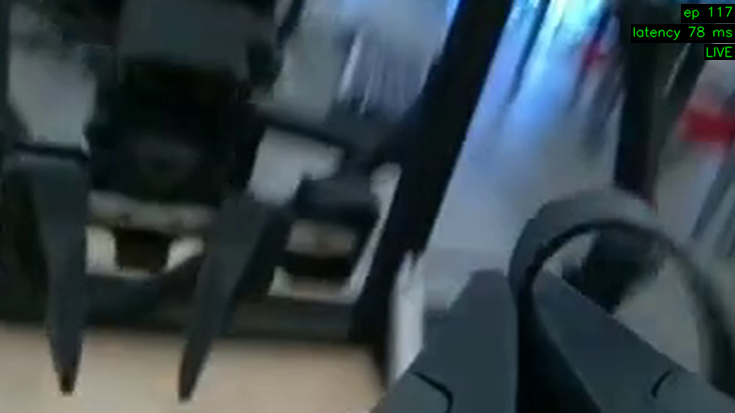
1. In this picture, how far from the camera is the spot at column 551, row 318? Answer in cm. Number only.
8.8
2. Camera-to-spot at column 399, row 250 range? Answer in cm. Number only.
70.5
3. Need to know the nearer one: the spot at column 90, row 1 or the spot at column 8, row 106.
spot at column 90, row 1
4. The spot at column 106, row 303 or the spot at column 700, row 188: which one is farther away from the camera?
spot at column 700, row 188
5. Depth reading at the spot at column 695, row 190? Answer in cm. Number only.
398.6
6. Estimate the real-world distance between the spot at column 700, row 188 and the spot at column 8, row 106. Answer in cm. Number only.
394.2
